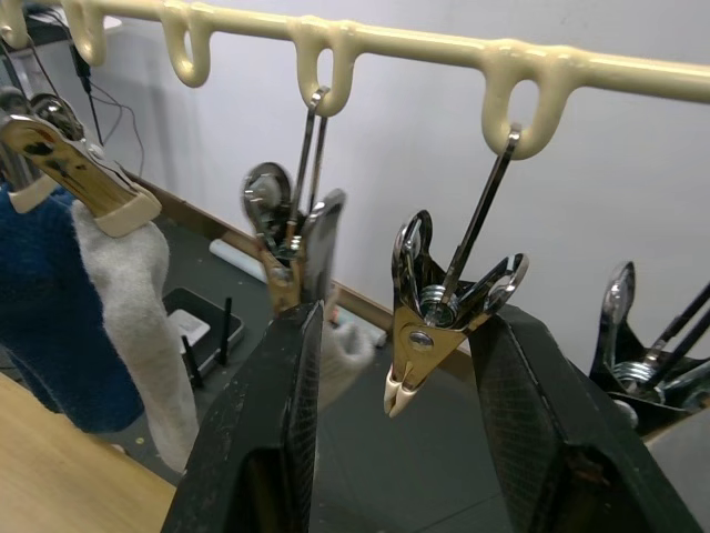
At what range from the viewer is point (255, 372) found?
0.233 ft

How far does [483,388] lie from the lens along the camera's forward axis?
9.0 centimetres

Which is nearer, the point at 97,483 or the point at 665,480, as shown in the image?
the point at 665,480

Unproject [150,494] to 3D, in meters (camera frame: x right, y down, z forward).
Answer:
(-0.146, 0.161, 0.300)

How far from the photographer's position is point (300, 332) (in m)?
0.082

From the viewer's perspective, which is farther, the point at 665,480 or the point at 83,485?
the point at 83,485

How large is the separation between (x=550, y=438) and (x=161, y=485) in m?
0.326

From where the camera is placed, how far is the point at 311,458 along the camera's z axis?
0.253 feet

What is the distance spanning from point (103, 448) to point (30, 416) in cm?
6.6

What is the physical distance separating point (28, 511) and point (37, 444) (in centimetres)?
4.7

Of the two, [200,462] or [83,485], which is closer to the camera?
[200,462]

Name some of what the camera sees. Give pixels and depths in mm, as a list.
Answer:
- empty metal clip [427,322]: 95 mm

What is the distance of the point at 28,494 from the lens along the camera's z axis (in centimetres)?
29.1

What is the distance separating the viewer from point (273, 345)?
0.254 feet

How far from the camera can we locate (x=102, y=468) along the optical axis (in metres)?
0.309

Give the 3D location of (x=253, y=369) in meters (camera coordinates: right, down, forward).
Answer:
(-0.017, 0.017, 0.072)

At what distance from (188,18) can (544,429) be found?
0.427 ft

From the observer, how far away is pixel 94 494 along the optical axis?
29.6 centimetres
